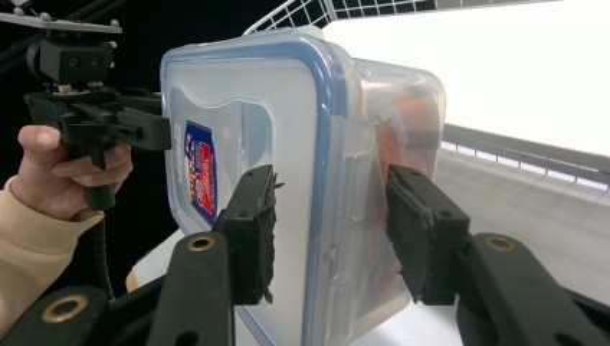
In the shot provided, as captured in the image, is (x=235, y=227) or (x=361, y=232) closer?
(x=235, y=227)

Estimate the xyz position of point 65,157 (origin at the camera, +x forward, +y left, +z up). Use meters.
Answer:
(0.276, 0.212, 0.013)

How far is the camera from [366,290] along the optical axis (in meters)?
0.105

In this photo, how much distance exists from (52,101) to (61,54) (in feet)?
0.131

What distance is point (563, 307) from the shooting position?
0.165 feet

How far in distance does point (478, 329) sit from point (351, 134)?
0.170ft

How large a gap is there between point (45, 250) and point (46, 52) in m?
0.221

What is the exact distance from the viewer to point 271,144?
118 millimetres

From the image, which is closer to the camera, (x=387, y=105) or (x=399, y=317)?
(x=387, y=105)

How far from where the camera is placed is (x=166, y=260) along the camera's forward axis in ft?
1.745

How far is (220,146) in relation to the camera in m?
0.180

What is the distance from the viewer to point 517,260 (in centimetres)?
6.2

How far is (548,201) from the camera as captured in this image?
1.047 feet

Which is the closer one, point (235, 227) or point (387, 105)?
point (235, 227)

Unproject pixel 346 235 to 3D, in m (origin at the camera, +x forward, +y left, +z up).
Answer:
(0.091, -0.012, -0.018)

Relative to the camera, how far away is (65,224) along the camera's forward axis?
1.094 feet

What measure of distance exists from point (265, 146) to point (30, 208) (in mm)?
331

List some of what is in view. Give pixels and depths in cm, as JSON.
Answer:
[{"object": "container", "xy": [288, 144], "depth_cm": 10.1}]
